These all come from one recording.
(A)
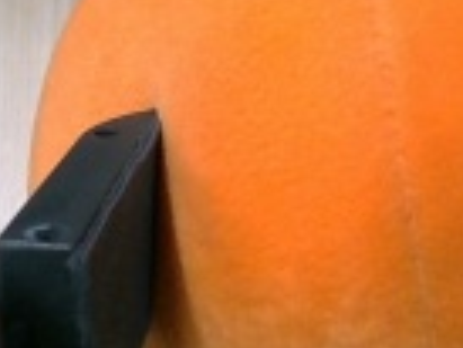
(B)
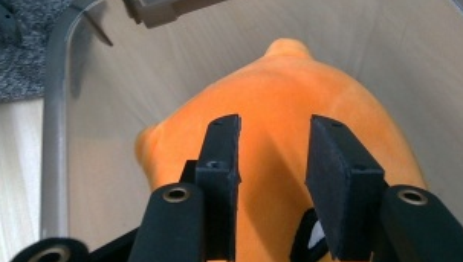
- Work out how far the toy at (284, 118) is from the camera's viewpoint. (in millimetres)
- Roughly 129 millimeters from the viewpoint.
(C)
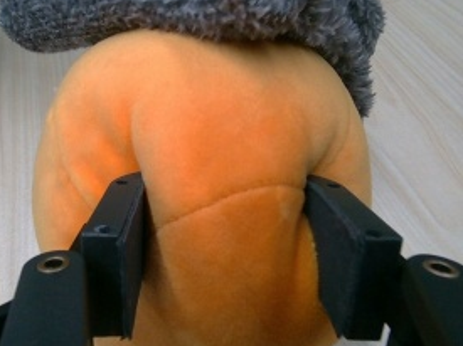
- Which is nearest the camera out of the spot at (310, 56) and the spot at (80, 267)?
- The spot at (80, 267) sits closer.
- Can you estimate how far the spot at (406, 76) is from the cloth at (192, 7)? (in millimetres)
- My estimate is 222 millimeters.
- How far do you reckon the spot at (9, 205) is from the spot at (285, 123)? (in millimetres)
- roughly 169 millimeters
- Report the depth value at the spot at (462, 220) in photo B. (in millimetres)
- Somewhere near 202 millimeters.
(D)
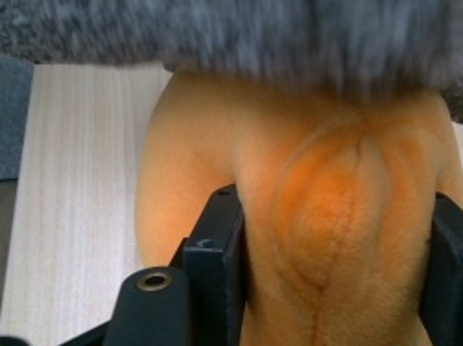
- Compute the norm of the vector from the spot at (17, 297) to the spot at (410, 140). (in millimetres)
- Approximately 184 millimeters.
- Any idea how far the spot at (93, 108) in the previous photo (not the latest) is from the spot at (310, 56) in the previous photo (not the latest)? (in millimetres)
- Looks like 57 millimeters.
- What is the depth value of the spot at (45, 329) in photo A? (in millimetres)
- Roughly 69 millimeters from the viewpoint.
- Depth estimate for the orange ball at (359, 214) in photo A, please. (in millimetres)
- It's roughly 80 millimeters from the lens.
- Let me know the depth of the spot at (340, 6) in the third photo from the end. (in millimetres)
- Around 284 millimeters.
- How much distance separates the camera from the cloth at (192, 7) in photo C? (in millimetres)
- It's 85 millimeters away.
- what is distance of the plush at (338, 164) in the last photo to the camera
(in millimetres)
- 72 millimeters.
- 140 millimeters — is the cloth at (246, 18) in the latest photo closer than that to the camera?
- yes
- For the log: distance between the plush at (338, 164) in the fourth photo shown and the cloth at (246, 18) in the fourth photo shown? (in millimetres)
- 31 millimeters or so.
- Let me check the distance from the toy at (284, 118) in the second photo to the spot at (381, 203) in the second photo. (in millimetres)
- My estimate is 63 millimeters.
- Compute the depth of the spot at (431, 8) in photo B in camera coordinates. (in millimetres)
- 131 millimeters, roughly.
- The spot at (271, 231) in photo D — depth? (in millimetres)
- The spot at (271, 231) in photo D sits about 75 millimeters away.
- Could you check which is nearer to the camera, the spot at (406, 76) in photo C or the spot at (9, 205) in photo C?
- Looks like the spot at (9, 205) in photo C.
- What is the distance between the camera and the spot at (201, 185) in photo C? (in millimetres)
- 78 millimeters or so.
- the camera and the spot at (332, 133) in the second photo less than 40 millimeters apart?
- no
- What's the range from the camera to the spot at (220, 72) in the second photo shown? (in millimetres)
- 277 millimeters, roughly.
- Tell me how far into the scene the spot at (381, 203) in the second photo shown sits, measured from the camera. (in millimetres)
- Approximately 70 millimeters.
